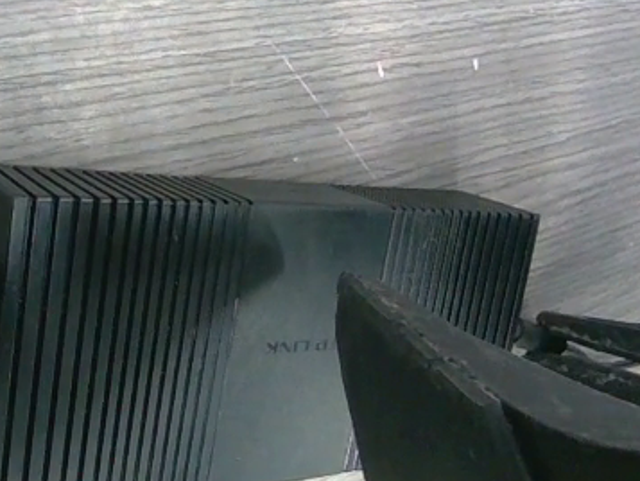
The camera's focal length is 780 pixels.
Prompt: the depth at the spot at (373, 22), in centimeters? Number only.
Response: 19.6

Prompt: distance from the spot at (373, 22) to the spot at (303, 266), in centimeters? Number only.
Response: 6.9

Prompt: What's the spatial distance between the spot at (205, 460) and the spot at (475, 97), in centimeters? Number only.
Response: 12.5

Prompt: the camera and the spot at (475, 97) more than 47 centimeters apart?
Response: no

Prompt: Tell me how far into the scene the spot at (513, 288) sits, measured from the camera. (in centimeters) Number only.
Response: 20.9

